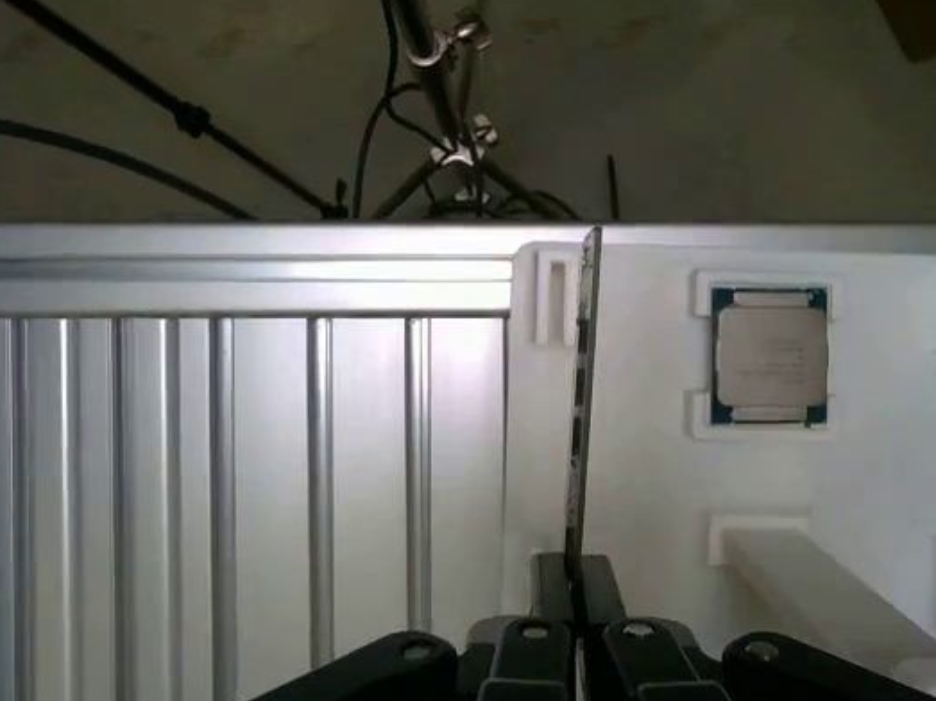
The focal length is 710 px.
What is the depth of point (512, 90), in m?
1.13
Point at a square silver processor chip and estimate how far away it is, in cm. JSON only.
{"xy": [768, 347], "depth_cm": 26.4}
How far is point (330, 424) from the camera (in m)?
0.28
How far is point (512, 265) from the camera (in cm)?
27.4
